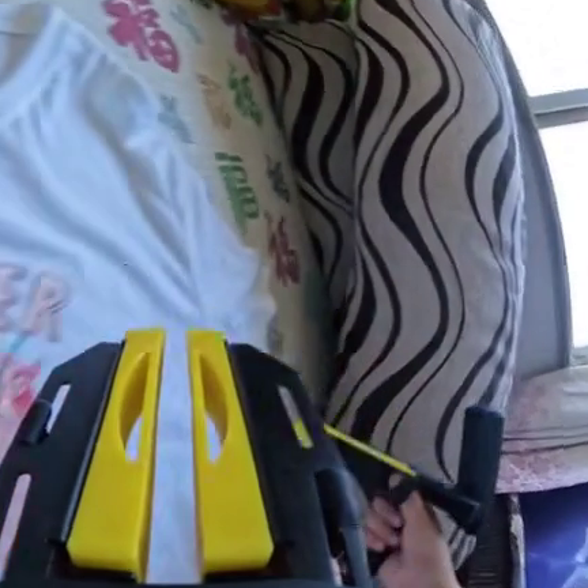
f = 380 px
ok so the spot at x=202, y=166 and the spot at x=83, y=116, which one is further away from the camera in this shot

spot at x=202, y=166

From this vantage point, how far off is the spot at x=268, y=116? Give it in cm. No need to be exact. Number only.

69

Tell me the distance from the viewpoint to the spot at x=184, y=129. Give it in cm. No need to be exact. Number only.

39

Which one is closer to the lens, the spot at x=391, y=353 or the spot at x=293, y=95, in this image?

spot at x=391, y=353

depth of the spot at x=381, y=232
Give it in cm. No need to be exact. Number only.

55

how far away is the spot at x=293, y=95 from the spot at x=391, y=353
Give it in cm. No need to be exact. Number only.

51

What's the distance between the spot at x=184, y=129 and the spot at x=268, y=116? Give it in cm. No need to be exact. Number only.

34

